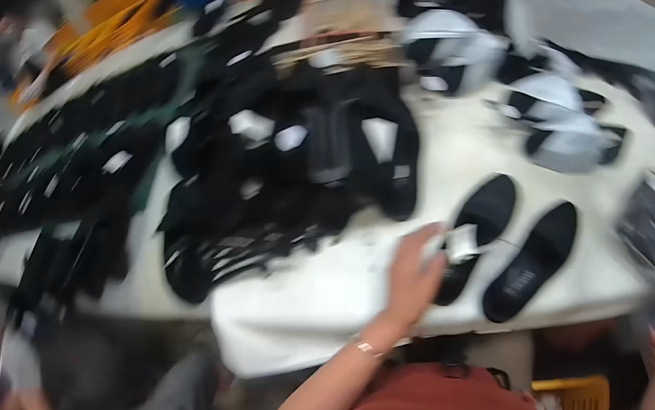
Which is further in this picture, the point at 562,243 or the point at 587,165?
the point at 587,165

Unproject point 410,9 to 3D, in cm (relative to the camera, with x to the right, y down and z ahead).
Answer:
(25.1, -65.8, 92.8)

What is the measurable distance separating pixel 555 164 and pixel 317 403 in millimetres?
619

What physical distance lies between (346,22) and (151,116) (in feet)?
2.16

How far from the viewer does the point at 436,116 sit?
644mm

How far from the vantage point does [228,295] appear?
535mm

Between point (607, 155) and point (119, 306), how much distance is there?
1.18 m

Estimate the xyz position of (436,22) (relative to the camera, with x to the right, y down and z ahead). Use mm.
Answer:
(235, -430, 649)

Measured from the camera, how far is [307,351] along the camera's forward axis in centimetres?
50.7

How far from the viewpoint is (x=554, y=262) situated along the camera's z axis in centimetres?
45.5

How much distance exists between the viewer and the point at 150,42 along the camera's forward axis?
1.37 m

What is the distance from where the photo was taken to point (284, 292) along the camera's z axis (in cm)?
52.4

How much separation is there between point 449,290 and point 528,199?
0.795ft

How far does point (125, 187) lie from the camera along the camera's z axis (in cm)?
76.4

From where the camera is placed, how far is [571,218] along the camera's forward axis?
472 millimetres

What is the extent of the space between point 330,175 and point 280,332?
0.26 m

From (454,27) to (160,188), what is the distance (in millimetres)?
773

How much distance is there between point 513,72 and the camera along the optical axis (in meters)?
0.65

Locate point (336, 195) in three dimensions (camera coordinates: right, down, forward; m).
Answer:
(0.015, -0.016, 0.545)
